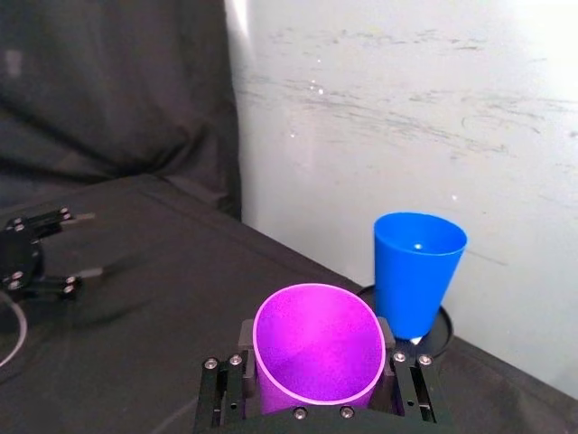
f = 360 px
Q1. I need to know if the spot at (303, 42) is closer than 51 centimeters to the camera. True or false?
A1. False.

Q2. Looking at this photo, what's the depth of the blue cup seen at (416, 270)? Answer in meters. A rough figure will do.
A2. 0.23

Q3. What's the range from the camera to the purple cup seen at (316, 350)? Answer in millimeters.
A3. 171

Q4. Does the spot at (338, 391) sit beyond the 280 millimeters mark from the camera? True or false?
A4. False.

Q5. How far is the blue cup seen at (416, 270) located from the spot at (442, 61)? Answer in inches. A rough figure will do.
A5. 18

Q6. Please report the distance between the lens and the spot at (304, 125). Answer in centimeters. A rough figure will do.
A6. 81

